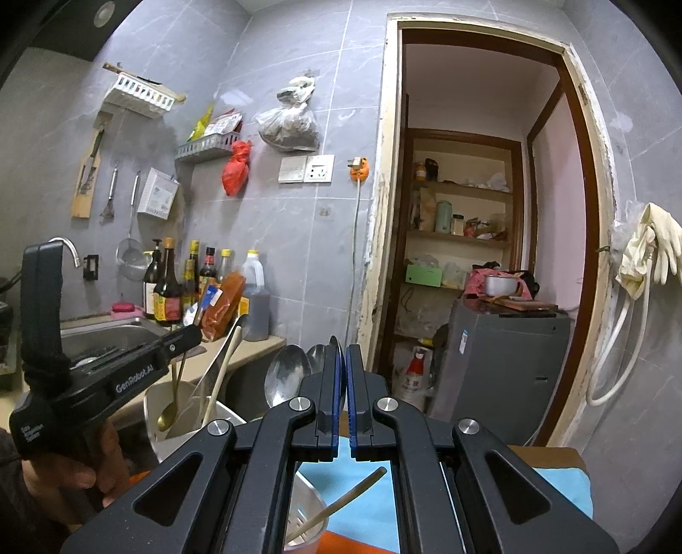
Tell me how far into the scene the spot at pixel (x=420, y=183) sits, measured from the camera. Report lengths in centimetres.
About 180.1 centimetres.

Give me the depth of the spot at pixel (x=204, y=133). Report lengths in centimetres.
72.4 centimetres from the camera.

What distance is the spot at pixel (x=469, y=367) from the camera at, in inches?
About 36.1 inches.

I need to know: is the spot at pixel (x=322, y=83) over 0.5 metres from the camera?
Yes.

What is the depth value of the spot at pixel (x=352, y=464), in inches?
10.3 inches from the camera.

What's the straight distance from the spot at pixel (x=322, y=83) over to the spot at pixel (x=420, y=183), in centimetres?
About 130.6 centimetres, straight-line.

